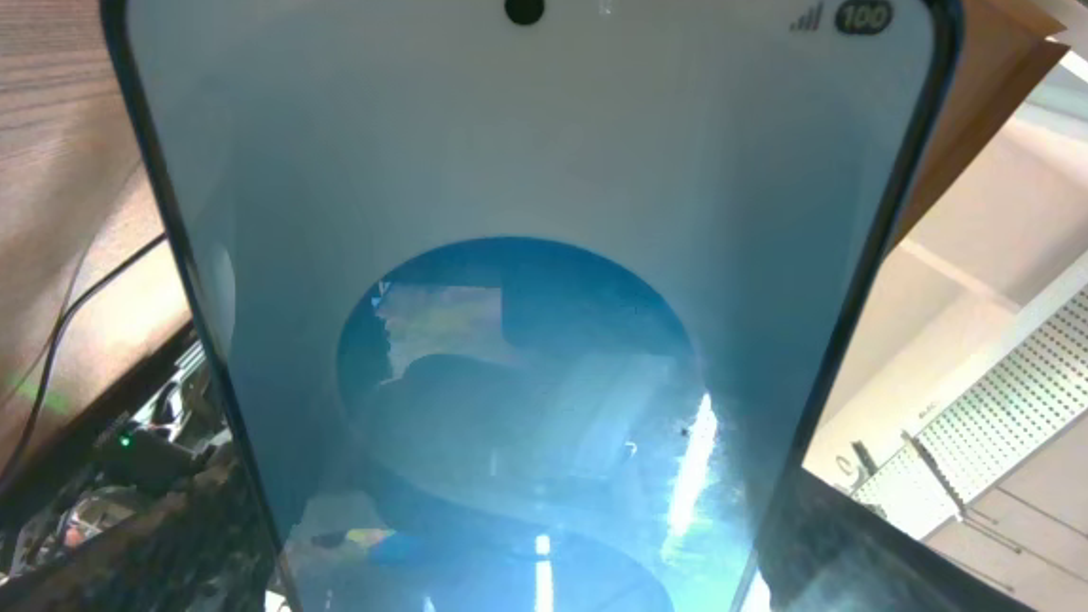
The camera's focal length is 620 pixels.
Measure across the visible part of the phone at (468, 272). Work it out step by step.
Physical size ≈ 7.6 cm
Endpoints: (181, 272), (872, 272)
Apparent size = 872 - 181 = 691 px
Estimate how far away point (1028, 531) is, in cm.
218.2
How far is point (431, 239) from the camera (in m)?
0.066
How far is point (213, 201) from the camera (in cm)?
6.5
